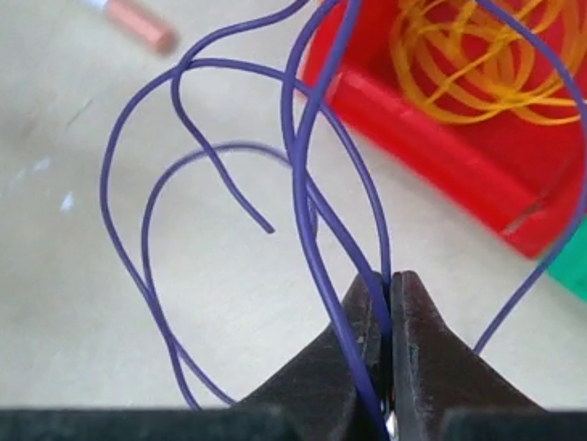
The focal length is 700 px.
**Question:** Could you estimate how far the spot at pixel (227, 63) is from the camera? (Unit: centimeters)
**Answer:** ~32.7 cm

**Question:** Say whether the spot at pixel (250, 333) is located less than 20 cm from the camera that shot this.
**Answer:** no

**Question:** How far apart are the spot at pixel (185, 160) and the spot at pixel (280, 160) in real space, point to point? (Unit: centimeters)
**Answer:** ~4.5 cm

